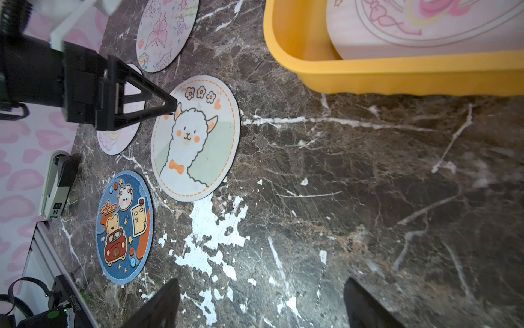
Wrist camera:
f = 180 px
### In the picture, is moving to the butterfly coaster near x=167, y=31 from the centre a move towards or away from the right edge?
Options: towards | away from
away from

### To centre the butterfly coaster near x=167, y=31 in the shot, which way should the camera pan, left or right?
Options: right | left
left

